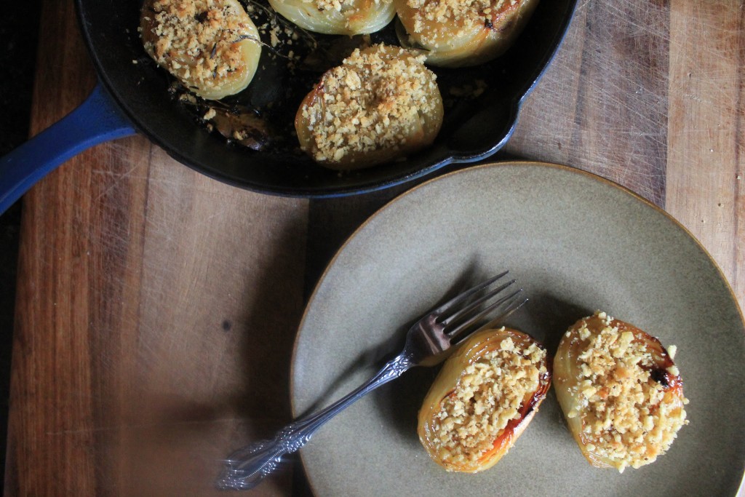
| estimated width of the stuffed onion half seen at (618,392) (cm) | 6.0 |
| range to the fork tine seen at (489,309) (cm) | 37.9 |
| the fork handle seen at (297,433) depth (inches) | 14.5 |
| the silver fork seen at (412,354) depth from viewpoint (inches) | 14.8 |
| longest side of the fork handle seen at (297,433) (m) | 0.119 |
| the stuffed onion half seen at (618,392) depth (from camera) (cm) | 35.3 |
